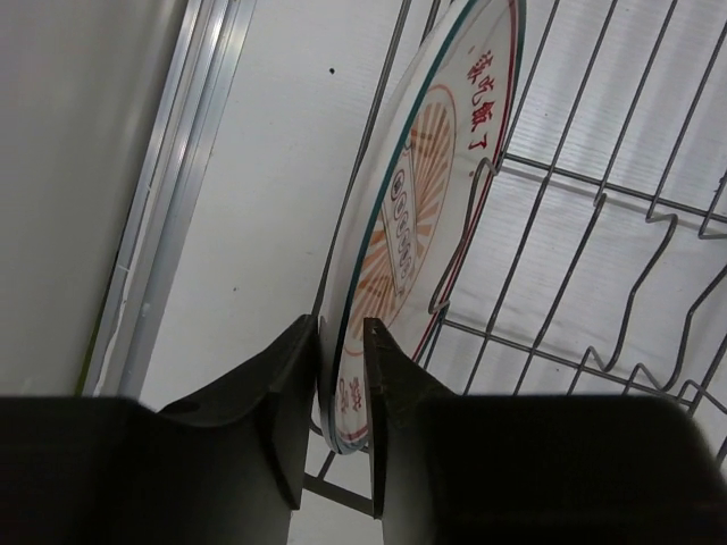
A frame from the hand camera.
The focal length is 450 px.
1. I'd like the distance from the camera to point (561, 325). Report lengths in cm. A rough figure will do. Just the number.
30
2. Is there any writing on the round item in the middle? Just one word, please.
Yes
3. I'd like to know the distance between point (360, 493) and the orange sunburst plate at pixel (419, 204). Report lengths in cm. A rough figure will do. Just the number.
24
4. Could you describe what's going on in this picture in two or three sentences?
A dark two-jawed gripper is closed around the rim of a decorated plate standing on edge in a wire rack. The plate is whitish with an orange sunburst design, red Chinese characters and a dark green rim. Behind the rack is a pale surface, with a metal rail running along the left side.
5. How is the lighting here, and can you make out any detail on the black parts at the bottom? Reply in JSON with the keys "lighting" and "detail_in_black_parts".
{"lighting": "dim and uneven", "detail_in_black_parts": "very little"}
